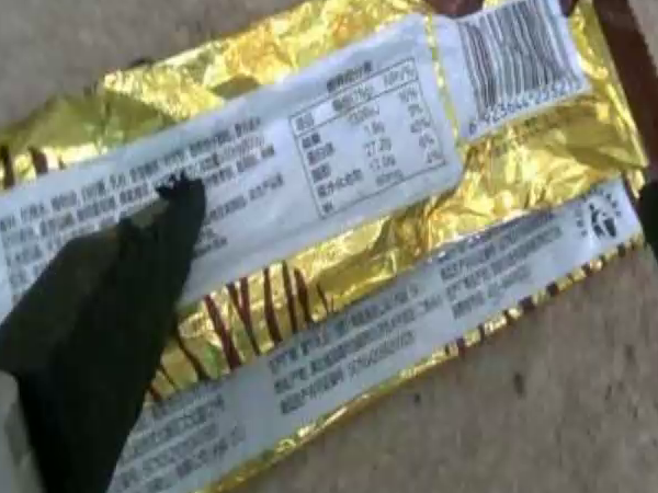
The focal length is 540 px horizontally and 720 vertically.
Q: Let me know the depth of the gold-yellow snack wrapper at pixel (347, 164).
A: The depth is 4.7 inches.
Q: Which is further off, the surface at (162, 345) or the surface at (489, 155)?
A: The surface at (489, 155), I'd say.
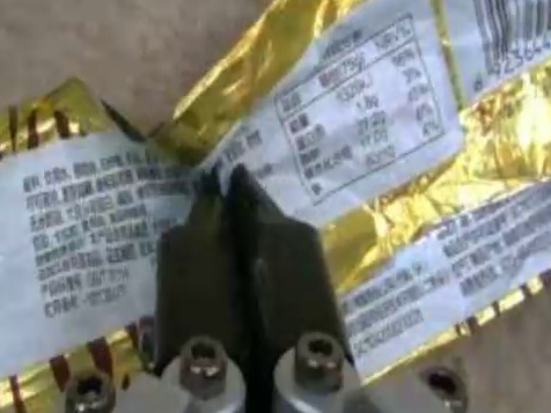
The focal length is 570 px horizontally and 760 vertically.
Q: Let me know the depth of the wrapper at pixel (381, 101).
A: The depth is 5.8 inches.
